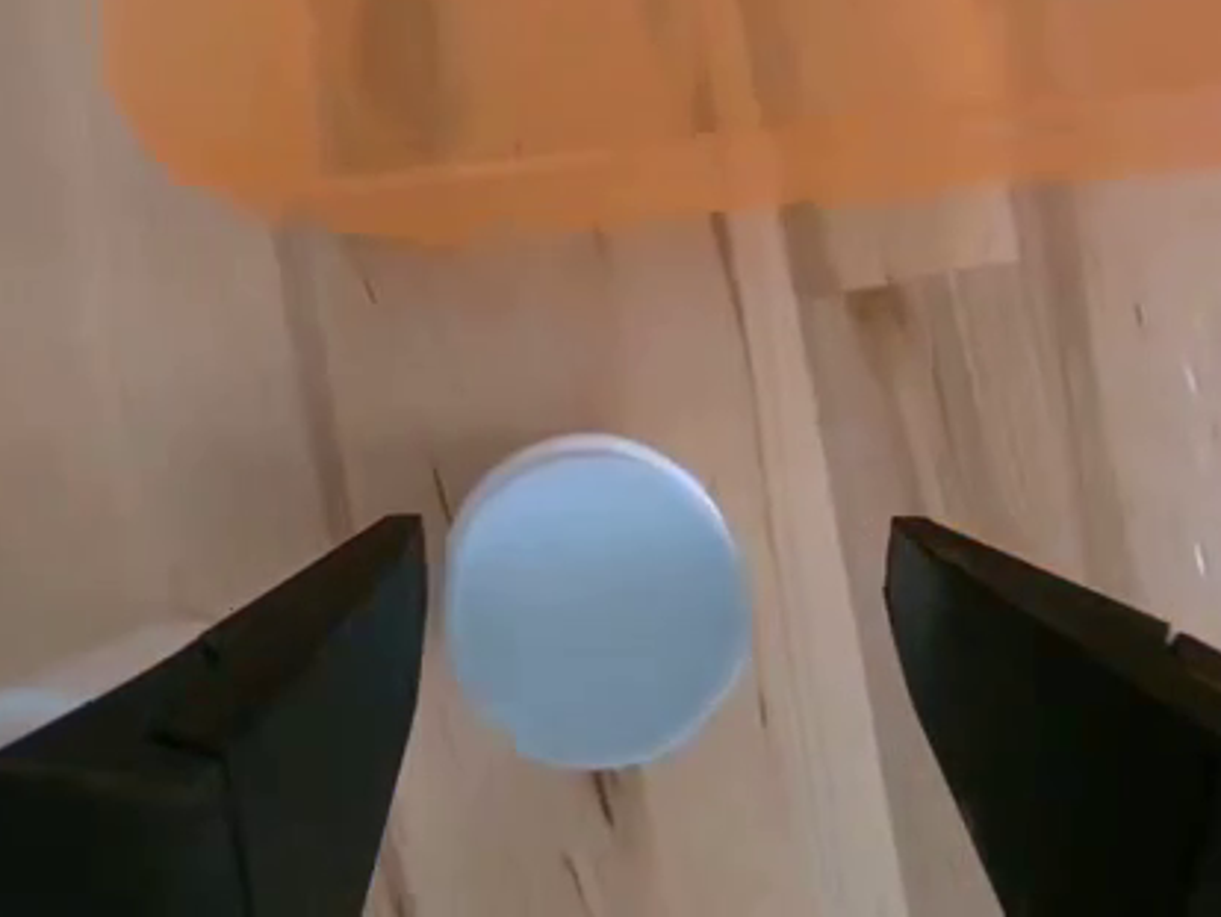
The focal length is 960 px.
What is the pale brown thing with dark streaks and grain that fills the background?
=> A wooden surface
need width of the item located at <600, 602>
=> 36 millimetres
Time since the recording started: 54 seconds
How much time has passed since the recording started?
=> 54 seconds have passed since the recording started.
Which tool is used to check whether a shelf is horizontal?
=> A spirit level
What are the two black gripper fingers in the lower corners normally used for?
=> Grasping and holding objects
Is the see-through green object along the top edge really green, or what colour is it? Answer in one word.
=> Orange
